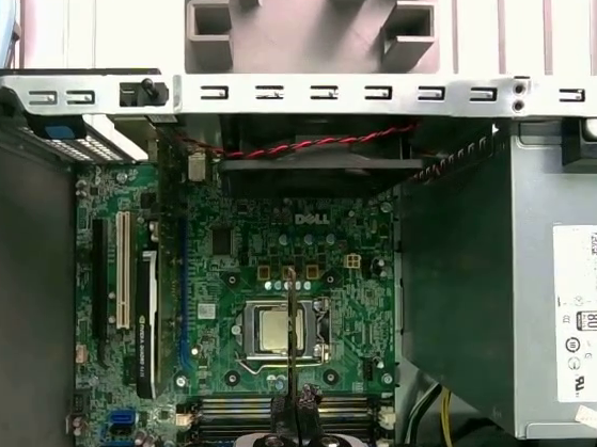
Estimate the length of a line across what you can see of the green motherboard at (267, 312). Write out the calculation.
Physical size ≈ 24.1 cm
Edges: (77, 312), (393, 312)
Size in pixels = 393 − 77 = 316 px
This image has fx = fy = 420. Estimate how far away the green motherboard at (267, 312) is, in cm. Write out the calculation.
Distance from the camera = focal length × physical size ÷ size in pixels = 420 × 24.1 ÷ 316 = 32.0 cm
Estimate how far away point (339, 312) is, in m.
0.32
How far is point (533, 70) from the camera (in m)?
0.34
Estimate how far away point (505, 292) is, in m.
0.19
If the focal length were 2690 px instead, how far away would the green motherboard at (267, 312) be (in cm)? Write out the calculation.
Distance from the camera = focal length × physical size ÷ size in pixels = 2690 × 24.1 ÷ 316 = 205.2 cm
